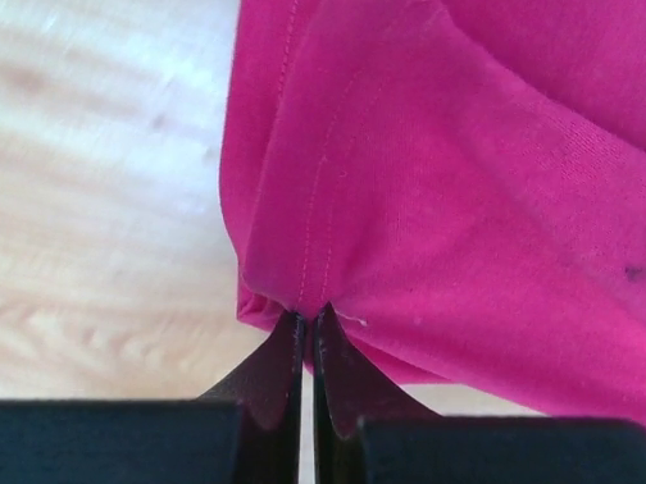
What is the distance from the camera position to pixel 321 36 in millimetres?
129

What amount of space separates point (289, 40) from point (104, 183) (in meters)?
0.069

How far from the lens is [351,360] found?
0.324 ft

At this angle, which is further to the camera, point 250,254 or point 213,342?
point 213,342

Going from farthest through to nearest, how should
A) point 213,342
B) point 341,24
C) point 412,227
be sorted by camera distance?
1. point 213,342
2. point 412,227
3. point 341,24

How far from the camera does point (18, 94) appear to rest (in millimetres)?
138

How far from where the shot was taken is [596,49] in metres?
0.131

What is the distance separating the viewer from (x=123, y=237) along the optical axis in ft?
0.513

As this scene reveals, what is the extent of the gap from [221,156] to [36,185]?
5.9cm

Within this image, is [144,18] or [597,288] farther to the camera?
[597,288]

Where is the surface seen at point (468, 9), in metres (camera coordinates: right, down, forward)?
(0.037, -0.059, 0.128)

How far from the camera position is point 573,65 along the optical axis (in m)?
0.133

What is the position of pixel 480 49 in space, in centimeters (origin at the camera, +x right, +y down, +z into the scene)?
(4.1, -5.0, 13.1)

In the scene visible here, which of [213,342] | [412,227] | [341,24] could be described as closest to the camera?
[341,24]

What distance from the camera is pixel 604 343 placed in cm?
16.6

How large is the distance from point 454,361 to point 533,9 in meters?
0.106

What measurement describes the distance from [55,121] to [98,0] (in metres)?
0.036

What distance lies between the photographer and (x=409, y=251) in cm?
15.1

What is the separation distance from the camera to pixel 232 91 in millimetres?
135

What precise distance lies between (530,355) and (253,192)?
10.5 cm

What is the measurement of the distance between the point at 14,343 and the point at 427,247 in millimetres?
147

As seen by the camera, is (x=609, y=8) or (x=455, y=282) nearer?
(x=609, y=8)

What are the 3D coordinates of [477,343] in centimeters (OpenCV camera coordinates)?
(5.0, 3.3, 16.3)
